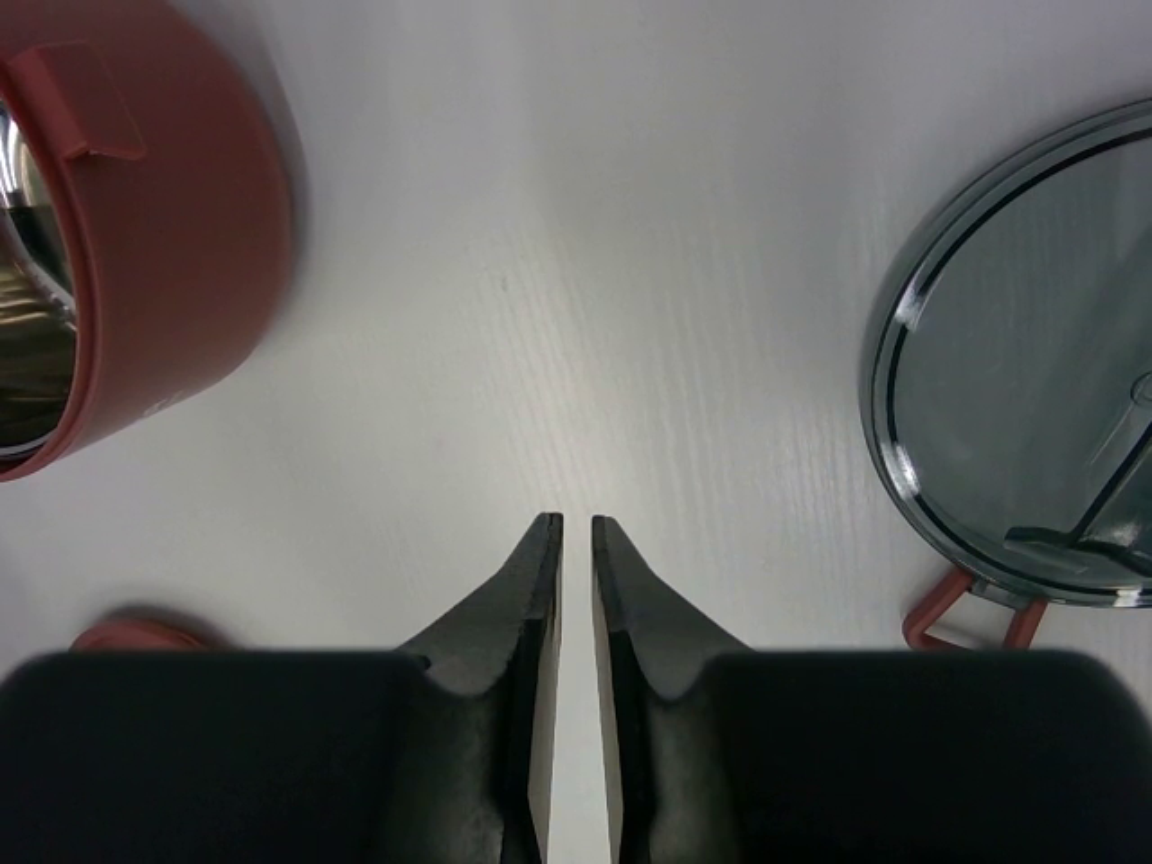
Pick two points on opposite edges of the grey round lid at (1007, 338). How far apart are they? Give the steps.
True size ≈ 12.6 cm
Opposite edges: (1007, 161), (1007, 587)
Apparent size = 587 - 161 = 426 px
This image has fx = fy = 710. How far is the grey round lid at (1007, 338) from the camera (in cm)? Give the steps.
Depth = focal length × true size / apparent size = 710 × 12.6 / 426 = 21.0 cm
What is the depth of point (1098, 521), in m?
0.205
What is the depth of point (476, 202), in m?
0.227
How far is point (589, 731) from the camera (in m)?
0.305
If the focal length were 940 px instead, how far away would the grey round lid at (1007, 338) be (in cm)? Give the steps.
Depth = focal length × true size / apparent size = 940 × 12.6 / 426 = 27.8 cm
